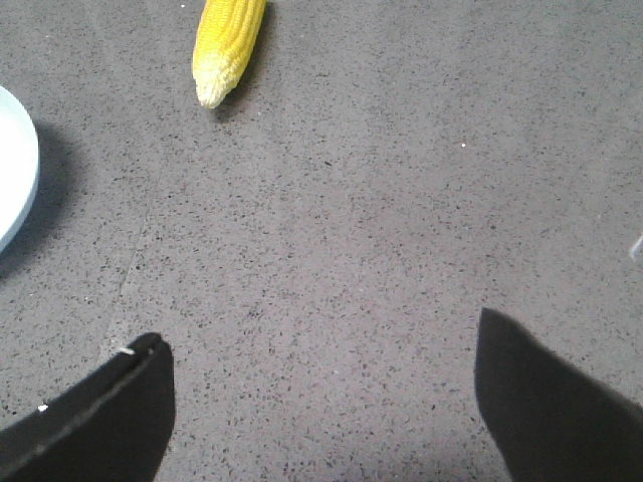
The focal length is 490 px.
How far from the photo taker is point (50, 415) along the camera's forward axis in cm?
7.9

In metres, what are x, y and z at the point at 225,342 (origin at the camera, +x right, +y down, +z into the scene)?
(-0.053, 0.065, 0.285)

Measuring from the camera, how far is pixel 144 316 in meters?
0.30

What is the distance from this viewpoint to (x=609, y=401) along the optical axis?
7.9 centimetres

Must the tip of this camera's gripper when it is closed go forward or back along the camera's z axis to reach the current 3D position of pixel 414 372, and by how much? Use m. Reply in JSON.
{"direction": "forward", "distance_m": 0.157}

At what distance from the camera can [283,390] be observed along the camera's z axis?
268 mm

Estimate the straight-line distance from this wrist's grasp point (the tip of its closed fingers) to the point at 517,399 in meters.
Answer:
0.04

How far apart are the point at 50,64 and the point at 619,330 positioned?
49.3cm

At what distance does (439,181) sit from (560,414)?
0.29 metres

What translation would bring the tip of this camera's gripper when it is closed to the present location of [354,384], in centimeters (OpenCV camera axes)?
(1.6, 5.2, 15.3)

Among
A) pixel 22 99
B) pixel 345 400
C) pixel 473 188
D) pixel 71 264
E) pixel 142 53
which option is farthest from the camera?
pixel 142 53

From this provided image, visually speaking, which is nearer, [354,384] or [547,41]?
[354,384]

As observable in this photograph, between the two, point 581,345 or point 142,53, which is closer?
point 581,345

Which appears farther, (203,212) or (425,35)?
(425,35)

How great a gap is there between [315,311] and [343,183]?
106mm

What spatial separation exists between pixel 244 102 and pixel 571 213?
26.4 centimetres

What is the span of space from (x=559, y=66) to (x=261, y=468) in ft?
1.33

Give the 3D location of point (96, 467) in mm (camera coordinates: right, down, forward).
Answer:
(-35, 38, 80)

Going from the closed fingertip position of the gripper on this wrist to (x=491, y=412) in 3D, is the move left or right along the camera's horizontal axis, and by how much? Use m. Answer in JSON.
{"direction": "right", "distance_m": 0.035}

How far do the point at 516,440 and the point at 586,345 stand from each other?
8.53 inches

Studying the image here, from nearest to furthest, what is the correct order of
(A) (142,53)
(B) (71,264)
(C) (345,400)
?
(C) (345,400)
(B) (71,264)
(A) (142,53)

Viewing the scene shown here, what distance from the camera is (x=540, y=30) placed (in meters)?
0.48

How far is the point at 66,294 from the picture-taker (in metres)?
0.30

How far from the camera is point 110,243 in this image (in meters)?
0.33

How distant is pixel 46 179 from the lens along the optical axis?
364mm

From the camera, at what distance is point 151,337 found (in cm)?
10.8

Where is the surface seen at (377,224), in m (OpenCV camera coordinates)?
(0.040, -0.003, 0.336)
